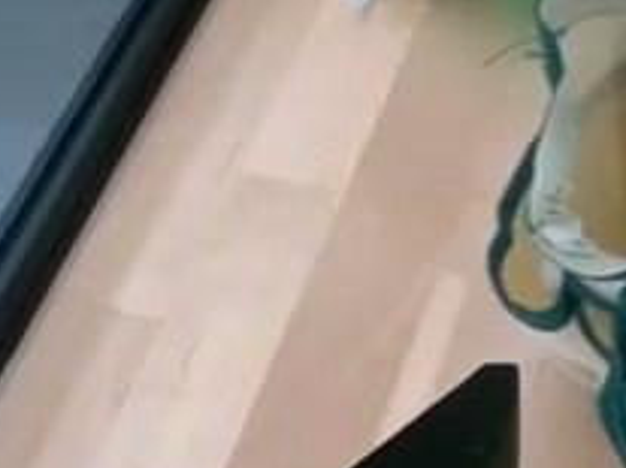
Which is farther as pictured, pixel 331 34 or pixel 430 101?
pixel 331 34

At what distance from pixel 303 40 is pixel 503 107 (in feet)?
0.316

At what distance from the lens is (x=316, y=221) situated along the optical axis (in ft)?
1.251

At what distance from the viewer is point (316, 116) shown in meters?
0.407

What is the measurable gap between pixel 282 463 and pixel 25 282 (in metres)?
0.125

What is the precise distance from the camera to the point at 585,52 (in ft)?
0.743

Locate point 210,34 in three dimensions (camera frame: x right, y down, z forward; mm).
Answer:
(-42, -87, 446)

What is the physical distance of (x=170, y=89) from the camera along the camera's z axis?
43.6 centimetres

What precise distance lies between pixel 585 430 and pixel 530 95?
5.46 inches

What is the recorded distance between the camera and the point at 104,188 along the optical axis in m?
0.421

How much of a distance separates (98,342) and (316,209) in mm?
93

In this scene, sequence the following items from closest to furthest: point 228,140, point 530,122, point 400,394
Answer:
point 400,394 < point 530,122 < point 228,140

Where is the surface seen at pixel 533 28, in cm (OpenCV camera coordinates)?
(9.0, -8.5, 39.4)

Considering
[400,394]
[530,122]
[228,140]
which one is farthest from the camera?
[228,140]

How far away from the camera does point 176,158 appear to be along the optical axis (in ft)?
1.370

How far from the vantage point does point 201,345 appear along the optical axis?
1.218 feet

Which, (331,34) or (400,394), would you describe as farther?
(331,34)

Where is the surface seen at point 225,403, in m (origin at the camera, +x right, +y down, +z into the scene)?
(-0.029, 0.059, 0.357)

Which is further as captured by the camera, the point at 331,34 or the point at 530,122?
the point at 331,34

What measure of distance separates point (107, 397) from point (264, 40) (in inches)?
6.38

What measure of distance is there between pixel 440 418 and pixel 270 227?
0.985 ft

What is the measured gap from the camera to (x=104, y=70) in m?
0.426

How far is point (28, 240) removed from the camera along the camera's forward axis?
39.7 centimetres
